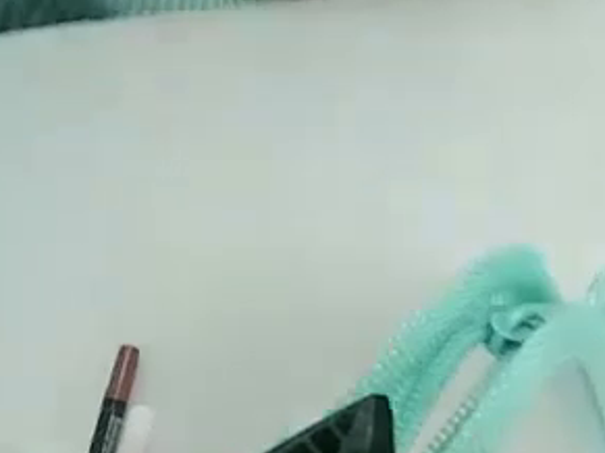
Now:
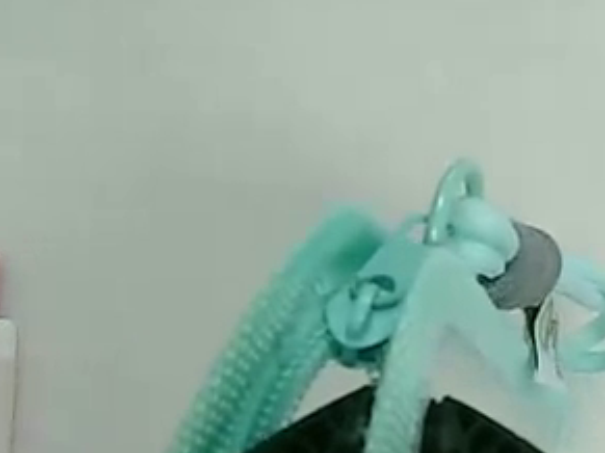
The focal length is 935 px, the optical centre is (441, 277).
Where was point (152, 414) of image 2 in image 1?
out of view
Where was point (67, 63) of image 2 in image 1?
[229, 209]
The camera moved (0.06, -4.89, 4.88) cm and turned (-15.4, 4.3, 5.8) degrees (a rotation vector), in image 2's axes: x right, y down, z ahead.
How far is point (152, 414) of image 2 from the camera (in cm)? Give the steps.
Same point in image 1: out of view, so can't triangulate
Depth ≈ 30.8 cm
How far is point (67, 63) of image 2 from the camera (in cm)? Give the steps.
Same point in image 1: (229, 209)
Lens distortion: small
Corrected for the turn = (229, 209) rotated by (15.4, -4.3, -5.8) degrees = (120, -31)
Disparity in y = -31 - 63 = -94 px
Pixels from centre = -31 - 277 = -308 px
Depth = (focal length · move down - pixels from centre · move ahead) / disparity = (935 · (-4.89) - (-308) · 4.88) / (-94) = (-4572.15 - (-1503.04)) / (-94) = -3069.11 / (-94) = 32.7 cm
